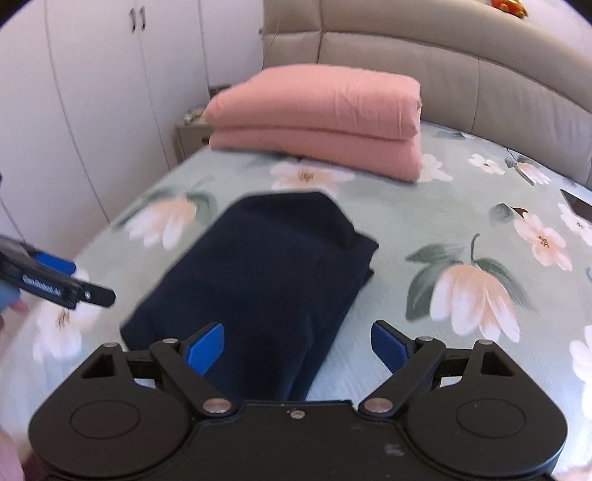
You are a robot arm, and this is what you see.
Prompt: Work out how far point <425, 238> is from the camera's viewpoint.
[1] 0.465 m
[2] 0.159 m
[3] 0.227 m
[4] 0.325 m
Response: 1

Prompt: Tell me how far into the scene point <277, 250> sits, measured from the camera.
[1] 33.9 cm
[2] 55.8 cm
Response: 1

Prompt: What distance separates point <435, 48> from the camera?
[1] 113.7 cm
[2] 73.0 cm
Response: 2

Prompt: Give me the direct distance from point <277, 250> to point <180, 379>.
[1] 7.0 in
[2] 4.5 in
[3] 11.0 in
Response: 3

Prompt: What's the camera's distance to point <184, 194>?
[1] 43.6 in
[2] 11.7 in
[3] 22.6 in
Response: 3

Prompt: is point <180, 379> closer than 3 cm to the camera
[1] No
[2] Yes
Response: 1

